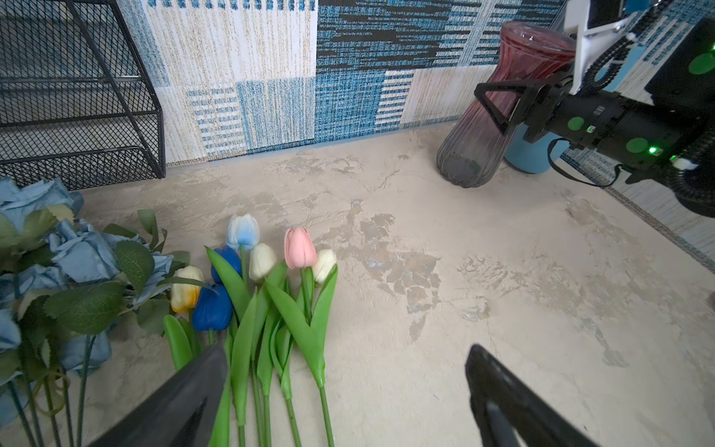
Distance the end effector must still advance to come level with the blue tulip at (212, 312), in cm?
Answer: 11.9 centimetres
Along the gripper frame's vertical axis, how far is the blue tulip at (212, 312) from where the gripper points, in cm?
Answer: down by 10.0 centimetres
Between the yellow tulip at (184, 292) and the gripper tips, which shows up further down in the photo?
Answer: the gripper tips
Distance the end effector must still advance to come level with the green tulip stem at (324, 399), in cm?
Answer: 7.3 centimetres
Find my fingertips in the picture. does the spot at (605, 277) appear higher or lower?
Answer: higher
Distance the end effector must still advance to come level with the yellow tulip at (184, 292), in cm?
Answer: 13.7 centimetres
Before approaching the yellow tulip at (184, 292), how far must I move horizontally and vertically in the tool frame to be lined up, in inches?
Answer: left by 6.3 inches, down by 3.6 inches
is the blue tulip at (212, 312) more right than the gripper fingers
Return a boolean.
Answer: false
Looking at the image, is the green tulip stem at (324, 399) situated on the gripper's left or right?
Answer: left
